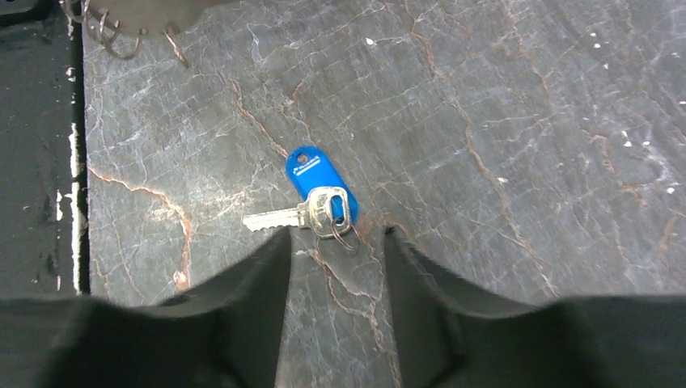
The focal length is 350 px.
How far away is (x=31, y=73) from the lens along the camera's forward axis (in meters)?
0.188

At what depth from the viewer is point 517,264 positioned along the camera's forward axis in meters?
0.173

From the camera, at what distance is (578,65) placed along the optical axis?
0.198 m

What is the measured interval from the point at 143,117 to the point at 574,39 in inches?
9.72

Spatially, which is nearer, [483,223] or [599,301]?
[599,301]

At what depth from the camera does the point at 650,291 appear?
0.561 ft

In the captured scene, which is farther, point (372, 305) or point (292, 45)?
point (292, 45)

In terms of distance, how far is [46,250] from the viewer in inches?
6.67

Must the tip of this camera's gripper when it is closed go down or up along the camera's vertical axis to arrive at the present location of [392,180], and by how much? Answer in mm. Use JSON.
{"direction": "up", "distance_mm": 24}

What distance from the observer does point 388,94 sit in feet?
0.628

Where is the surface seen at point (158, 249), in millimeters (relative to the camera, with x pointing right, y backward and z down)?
(-90, -171, 27)

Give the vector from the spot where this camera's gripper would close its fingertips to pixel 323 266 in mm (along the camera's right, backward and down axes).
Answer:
(-7, -21, 18)

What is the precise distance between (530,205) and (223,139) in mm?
163

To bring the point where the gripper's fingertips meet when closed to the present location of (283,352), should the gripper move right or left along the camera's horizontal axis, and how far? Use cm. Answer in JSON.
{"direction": "left", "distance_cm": 2.5}

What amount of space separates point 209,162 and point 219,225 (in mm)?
33

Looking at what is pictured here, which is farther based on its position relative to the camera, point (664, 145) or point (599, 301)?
point (664, 145)

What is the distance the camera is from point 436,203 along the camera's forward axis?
0.179 meters

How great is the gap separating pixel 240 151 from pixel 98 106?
82 millimetres

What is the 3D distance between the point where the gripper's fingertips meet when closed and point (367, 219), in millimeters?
31

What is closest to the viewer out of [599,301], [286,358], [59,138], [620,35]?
[599,301]

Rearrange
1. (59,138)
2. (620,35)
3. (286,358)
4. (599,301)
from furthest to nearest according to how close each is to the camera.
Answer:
(620,35) → (59,138) → (286,358) → (599,301)

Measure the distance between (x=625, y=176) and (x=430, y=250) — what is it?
4.46 inches

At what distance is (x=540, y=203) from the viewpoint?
0.180 m

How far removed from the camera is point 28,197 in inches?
6.86

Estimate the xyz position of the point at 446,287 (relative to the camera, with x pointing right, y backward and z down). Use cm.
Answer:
(2.5, -8.4, 2.2)

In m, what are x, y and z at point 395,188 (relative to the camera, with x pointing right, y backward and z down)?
(0.028, -0.180, -0.003)
